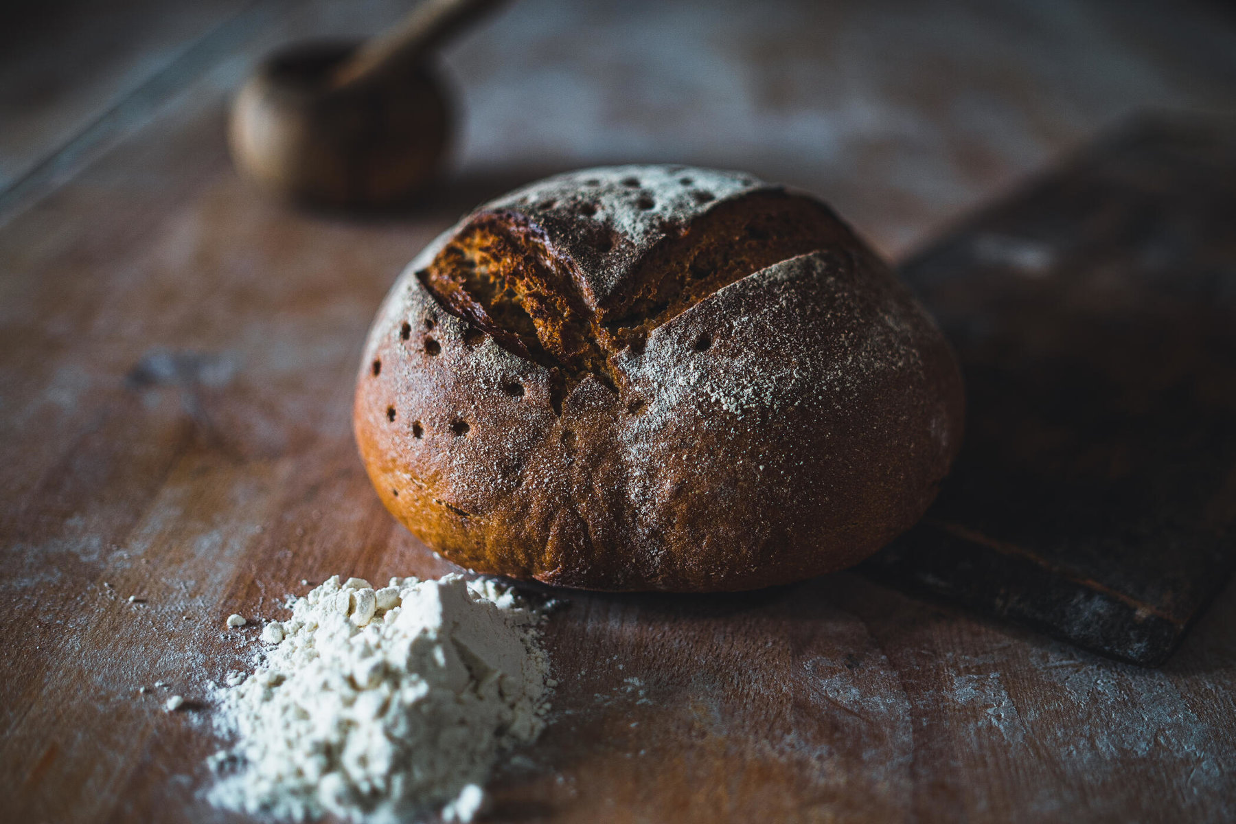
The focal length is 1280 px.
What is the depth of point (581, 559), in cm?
43.1
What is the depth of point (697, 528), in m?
0.42
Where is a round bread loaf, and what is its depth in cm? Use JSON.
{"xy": [656, 388], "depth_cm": 42.5}
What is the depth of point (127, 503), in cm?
51.4
